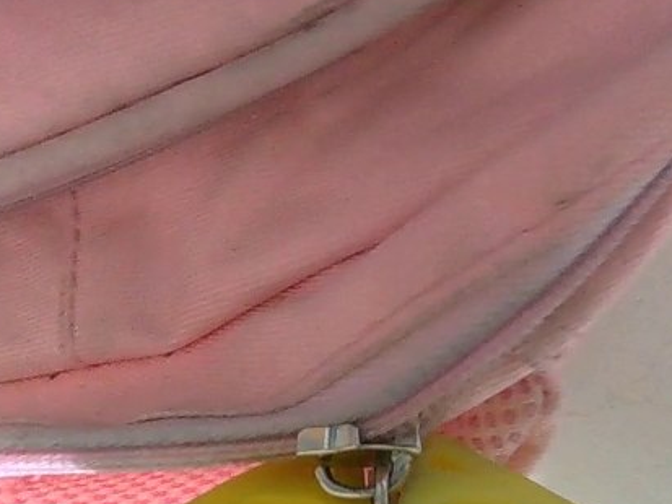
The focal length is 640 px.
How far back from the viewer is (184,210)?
4.69 inches

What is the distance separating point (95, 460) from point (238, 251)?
4.2 cm

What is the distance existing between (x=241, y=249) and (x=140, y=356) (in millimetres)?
26

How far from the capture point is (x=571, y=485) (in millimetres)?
153

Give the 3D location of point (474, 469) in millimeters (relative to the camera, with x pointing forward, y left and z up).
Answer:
(78, -17, -27)

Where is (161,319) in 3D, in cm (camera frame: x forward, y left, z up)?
(11.5, 3.1, -1.2)

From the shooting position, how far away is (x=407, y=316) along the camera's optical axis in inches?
4.24

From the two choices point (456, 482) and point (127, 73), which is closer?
point (456, 482)

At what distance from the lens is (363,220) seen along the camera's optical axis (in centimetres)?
11.4

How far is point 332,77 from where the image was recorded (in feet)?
0.390

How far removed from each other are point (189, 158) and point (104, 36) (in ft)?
0.082

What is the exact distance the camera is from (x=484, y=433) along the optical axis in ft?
0.377

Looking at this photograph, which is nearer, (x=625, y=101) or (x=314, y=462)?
(x=314, y=462)

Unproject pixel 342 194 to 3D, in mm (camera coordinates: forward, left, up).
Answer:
(115, -1, 10)

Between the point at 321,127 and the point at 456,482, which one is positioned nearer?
the point at 456,482

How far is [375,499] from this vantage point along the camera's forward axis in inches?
2.85

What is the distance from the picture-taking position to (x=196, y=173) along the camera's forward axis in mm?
119

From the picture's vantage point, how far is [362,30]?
0.113 meters

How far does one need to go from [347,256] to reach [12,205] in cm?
6.2
